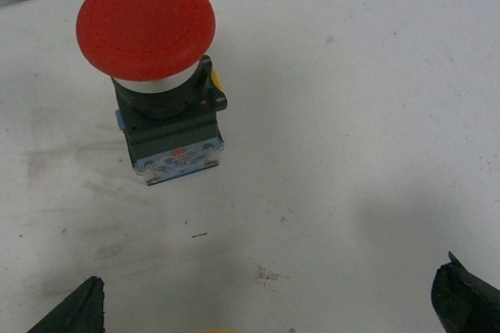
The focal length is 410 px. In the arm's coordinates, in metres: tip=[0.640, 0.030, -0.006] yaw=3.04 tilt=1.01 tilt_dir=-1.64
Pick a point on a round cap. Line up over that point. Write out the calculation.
Round cap: at (145, 22)
Going straight down, the gripper lands at: (246, 318)
Error right in the image ≈ -0.029 m
Error up in the image ≈ 0.063 m
Image right, in the arm's axes = (cos(yaw), sin(yaw)) = (cos(3.04), sin(3.04)) = (-0.995, 0.101)
Image up, in the arm's axes = (-sin(yaw), cos(yaw)) = (-0.101, -0.995)
Move = error right * image right + error up * image up = -0.029 * (-0.995, 0.101) + 0.063 * (-0.101, -0.995) = (0.022, -0.066) m
New position = tip + move = (0.640, 0.030) + (0.022, -0.066) = (0.662, -0.036) m
Distance to move = sqrt(0.022^2 + (-0.066)^2) = 0.070 m
Lined up already (within 0.02 m)? 0.070 >= 0.02, so no
